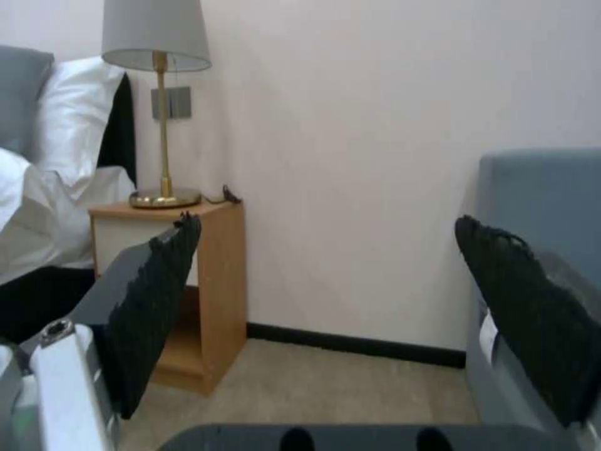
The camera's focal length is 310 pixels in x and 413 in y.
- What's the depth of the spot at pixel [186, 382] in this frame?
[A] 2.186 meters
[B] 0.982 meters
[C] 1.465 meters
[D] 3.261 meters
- B
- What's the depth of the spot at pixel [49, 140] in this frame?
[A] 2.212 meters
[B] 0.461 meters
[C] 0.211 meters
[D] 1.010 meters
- D
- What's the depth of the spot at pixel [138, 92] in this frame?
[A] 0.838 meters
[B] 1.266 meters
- B
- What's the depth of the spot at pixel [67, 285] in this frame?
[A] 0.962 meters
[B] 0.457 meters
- A
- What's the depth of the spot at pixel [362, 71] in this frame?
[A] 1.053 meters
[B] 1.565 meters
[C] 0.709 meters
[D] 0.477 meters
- A
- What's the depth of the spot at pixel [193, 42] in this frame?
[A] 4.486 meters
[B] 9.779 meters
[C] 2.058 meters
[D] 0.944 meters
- D
